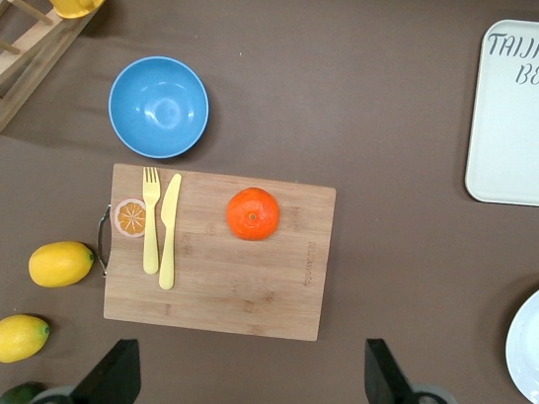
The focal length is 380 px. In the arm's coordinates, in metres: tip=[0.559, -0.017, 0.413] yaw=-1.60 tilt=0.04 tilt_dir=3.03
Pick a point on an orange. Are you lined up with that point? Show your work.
Orange: pixel (253, 208)
Spot straight below the gripper: (271, 215)
Error right in the picture ~ -0.024 m
Error up in the picture ~ 0.009 m
Picture right, in the arm's axes = (cos(yaw), sin(yaw)) = (cos(-1.60), sin(-1.60)) = (-0.029, -1.000)
Picture up, in the arm's axes = (-sin(yaw), cos(yaw)) = (1.000, -0.029)
Move = error right * picture right + error up * picture up = -0.024 * (-0.029, -1.000) + 0.009 * (1.000, -0.029) = (0.010, 0.024) m
New position = tip + move = (0.559, -0.017) + (0.010, 0.024) = (0.569, 0.007) m
Distance to move = sqrt(0.010**2 + 0.024**2) = 0.026 m
Lined up (within 0.02 m)? 0.026 >= 0.02, so no
